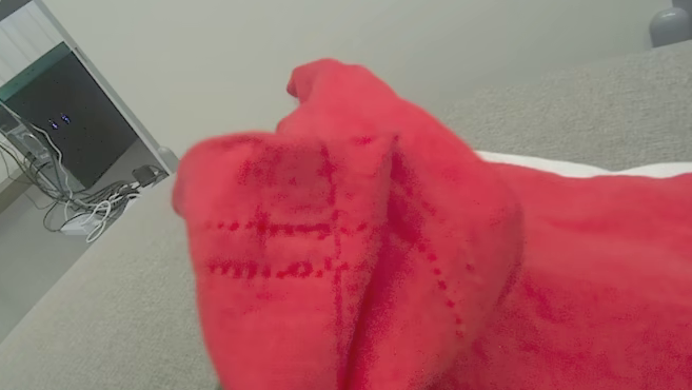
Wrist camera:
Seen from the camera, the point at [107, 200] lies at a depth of 1710 millimeters.
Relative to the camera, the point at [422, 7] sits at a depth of 704 millimeters.
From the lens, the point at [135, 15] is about 914 millimeters away.
